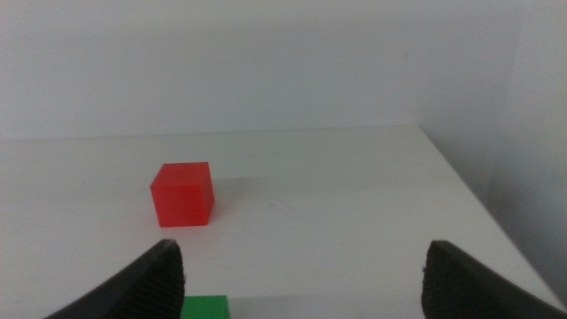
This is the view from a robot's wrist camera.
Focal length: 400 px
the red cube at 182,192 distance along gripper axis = 273 millimetres.
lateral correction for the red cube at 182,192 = Left: 112 millimetres.
